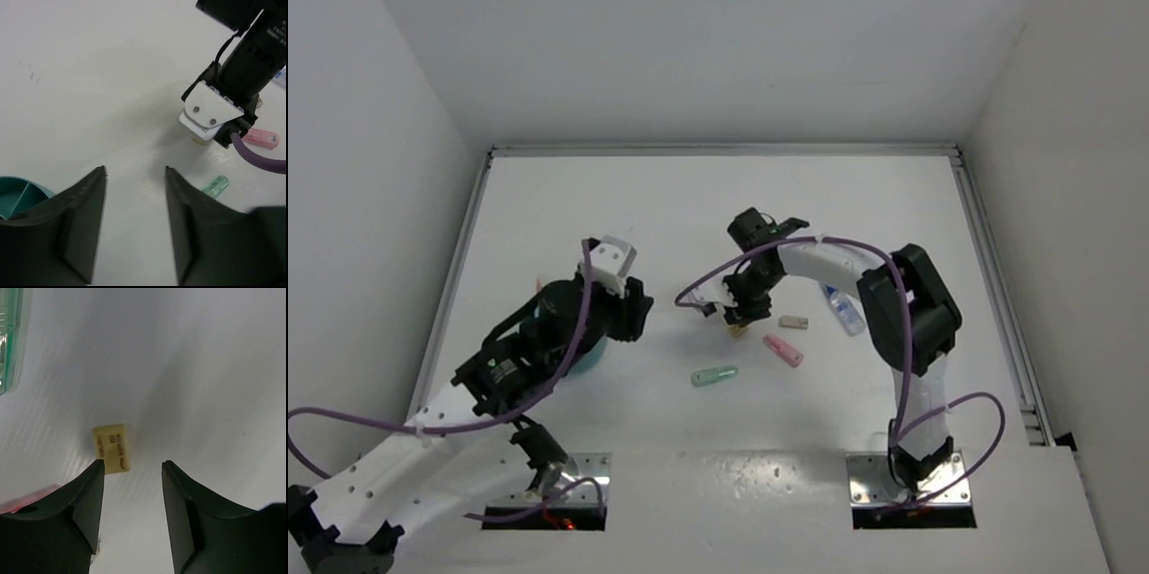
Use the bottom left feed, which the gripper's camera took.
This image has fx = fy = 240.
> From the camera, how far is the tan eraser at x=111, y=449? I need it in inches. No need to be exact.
6 in or so.
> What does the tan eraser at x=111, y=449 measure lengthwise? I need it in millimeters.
Estimated 34 mm.
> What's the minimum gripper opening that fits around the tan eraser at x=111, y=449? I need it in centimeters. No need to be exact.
Just about 2 cm.
